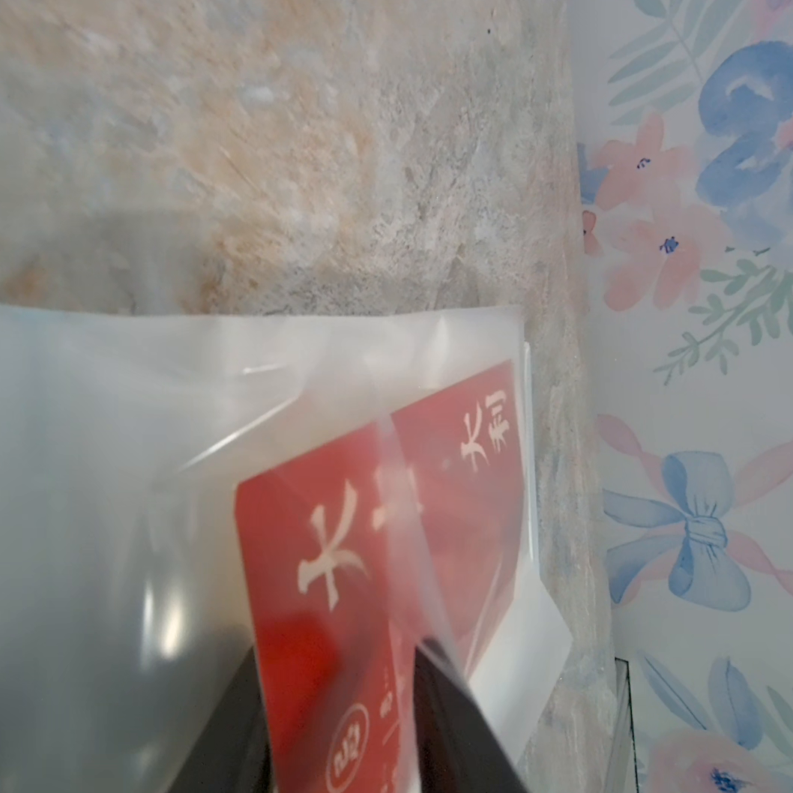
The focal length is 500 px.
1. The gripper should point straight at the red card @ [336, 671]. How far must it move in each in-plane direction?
2 mm left and 7 mm down
